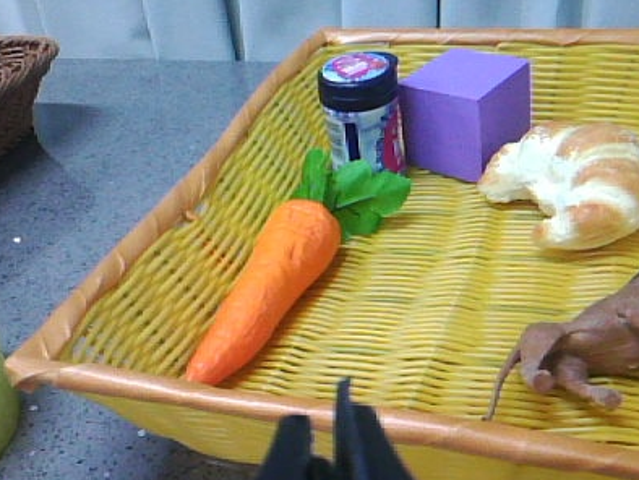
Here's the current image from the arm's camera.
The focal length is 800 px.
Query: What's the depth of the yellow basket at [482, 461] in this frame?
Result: around 25.7 centimetres
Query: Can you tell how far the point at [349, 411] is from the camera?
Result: around 11.2 centimetres
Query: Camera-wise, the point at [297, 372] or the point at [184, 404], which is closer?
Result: the point at [184, 404]
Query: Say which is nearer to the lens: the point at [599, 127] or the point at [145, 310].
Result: the point at [145, 310]
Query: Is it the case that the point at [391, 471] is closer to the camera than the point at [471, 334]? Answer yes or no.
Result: yes
